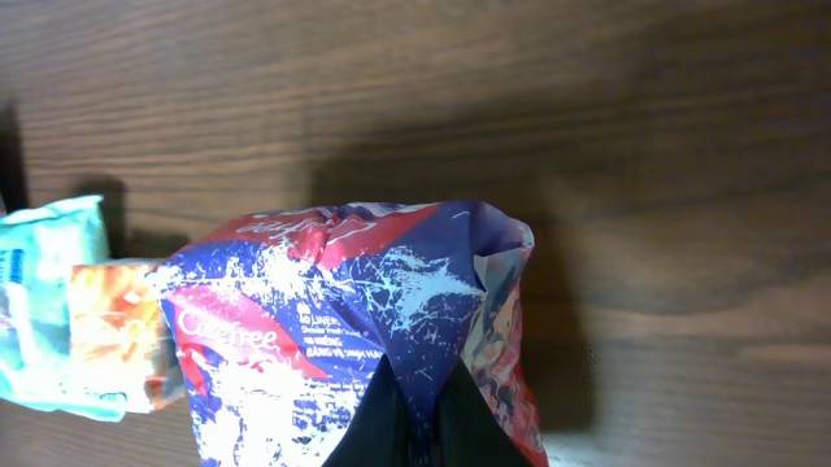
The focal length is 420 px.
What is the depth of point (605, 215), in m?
0.15
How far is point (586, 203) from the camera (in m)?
0.15
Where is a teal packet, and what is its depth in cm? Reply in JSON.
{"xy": [53, 235], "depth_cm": 21.8}
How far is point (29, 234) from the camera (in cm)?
21.8
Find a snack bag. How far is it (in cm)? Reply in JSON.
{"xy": [122, 343], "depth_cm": 20.0}
